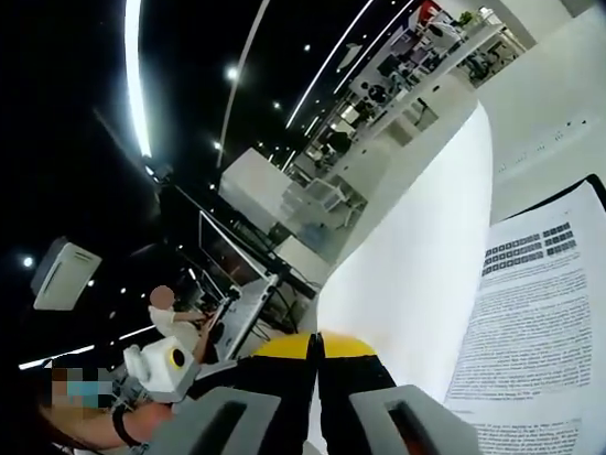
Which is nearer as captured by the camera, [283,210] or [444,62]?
[444,62]

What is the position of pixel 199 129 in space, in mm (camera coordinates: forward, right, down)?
(3270, -1671, -1589)

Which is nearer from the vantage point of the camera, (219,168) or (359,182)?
(359,182)

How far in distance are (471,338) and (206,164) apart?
15.253ft

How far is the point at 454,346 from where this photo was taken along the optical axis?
0.175 metres

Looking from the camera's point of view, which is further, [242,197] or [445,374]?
[242,197]

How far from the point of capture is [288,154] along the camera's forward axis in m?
5.267

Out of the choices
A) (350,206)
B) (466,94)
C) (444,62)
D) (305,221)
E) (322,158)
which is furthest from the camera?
(322,158)

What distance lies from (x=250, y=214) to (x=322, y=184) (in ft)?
6.731

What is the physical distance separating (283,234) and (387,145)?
272.3cm

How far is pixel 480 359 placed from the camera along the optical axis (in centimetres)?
13.6

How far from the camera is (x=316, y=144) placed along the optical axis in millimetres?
4955

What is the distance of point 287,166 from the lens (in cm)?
521.2

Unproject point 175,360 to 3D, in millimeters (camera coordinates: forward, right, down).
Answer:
(201, -144, 147)

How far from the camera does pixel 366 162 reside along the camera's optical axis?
8.259 feet

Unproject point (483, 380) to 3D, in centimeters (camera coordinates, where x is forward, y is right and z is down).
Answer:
(11.8, 15.0, 12.8)

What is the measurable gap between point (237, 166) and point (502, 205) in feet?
16.128

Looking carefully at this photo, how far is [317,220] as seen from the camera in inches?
154.90

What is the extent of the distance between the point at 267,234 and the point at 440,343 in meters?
4.805

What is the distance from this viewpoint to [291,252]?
204.5 cm

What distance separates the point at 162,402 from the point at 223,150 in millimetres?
4544

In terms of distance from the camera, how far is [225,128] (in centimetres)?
358.9

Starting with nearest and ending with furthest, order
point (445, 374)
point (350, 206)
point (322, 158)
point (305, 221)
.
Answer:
point (445, 374) < point (350, 206) < point (305, 221) < point (322, 158)
